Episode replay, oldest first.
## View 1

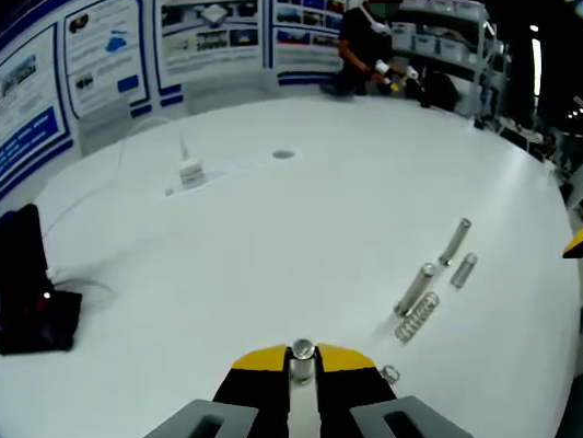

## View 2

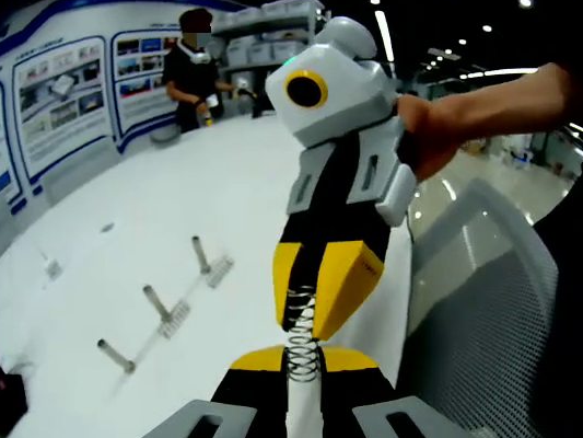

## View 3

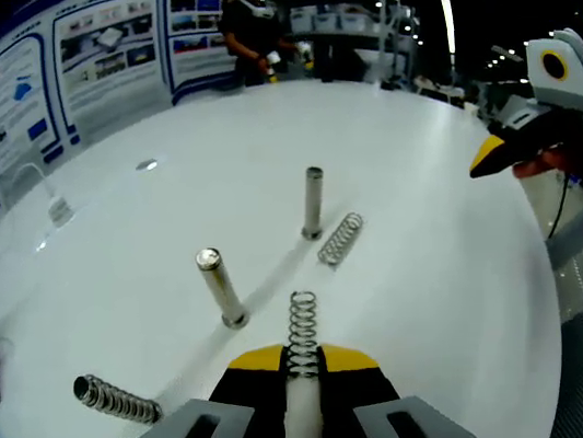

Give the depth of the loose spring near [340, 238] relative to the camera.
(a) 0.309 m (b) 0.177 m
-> (b)
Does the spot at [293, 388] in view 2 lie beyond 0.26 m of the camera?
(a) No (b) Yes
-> (a)
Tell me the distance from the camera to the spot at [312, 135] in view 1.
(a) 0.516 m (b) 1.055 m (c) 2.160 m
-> (a)
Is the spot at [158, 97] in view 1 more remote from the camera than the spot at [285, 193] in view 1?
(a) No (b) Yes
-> (b)
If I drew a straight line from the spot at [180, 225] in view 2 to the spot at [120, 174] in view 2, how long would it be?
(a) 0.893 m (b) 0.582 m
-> (b)
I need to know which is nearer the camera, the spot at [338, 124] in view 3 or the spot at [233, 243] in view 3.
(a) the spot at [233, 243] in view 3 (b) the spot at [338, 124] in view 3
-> (a)
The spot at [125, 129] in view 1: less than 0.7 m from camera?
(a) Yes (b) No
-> (b)
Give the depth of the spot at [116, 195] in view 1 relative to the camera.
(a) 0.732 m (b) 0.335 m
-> (b)
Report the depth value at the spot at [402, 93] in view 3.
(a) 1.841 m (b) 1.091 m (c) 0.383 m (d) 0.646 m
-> (b)
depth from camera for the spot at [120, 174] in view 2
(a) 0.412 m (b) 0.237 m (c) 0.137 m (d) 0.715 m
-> (d)
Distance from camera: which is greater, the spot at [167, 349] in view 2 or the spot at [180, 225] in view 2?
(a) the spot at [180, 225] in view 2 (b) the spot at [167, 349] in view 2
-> (a)
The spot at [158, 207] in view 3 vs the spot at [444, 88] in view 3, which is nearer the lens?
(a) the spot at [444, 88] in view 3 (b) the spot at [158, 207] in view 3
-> (b)
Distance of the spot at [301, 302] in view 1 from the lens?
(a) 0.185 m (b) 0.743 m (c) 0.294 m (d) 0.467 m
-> (a)
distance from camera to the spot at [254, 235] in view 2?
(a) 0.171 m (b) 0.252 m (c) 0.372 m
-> (c)
